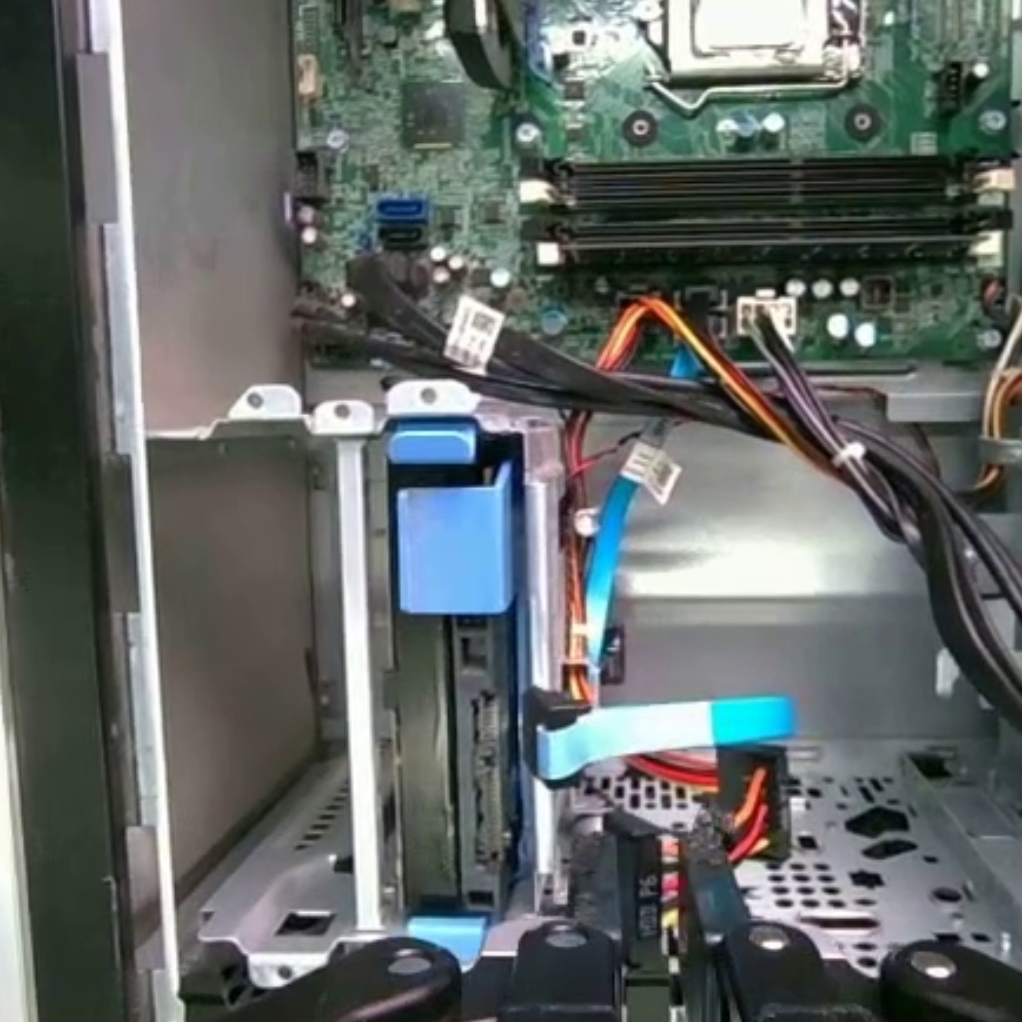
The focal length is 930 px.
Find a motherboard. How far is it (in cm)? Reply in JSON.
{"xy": [563, 125], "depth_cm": 31.9}
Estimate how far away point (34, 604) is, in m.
0.180
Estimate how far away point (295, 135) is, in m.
0.323
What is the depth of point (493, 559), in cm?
19.2
